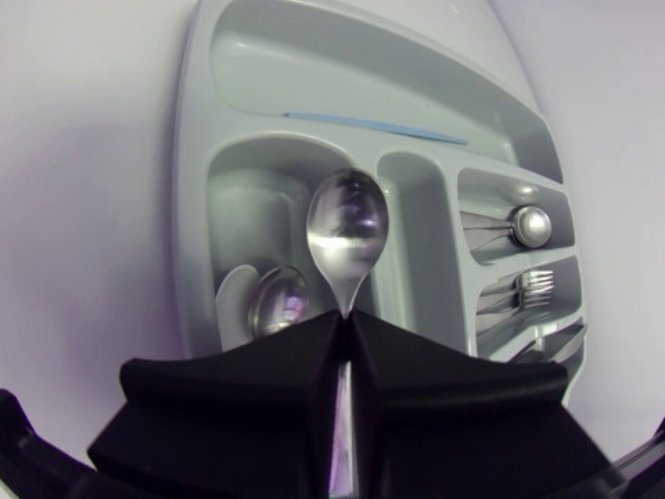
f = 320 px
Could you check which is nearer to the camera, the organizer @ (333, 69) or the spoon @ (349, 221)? the spoon
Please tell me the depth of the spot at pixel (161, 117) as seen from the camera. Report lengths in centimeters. 11.6 cm
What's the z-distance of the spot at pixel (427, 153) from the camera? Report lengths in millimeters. 140 mm
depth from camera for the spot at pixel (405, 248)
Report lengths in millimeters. 161 mm
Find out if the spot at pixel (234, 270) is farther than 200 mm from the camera no
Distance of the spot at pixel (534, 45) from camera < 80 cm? yes
